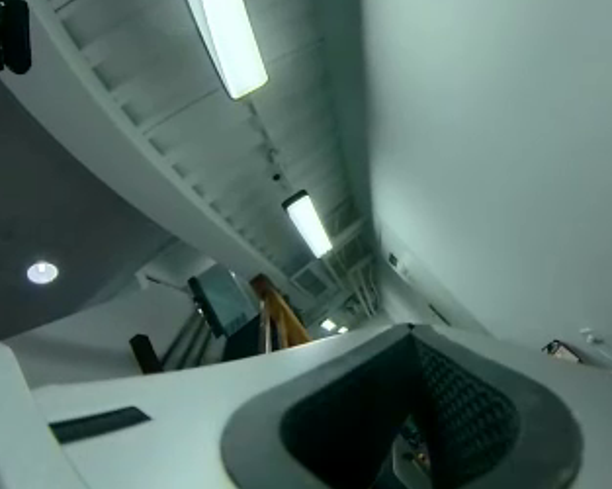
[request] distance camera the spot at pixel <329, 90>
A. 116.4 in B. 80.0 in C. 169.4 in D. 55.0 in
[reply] B
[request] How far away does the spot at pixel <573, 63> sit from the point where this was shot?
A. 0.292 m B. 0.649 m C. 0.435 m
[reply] C
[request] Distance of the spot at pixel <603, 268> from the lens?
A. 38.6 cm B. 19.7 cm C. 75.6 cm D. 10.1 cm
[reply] C
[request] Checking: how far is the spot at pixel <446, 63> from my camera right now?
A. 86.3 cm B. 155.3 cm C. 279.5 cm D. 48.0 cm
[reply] A
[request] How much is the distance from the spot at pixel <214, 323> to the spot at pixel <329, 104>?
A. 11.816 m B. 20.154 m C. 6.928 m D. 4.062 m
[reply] D
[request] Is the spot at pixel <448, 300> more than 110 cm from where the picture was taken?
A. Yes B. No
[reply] A
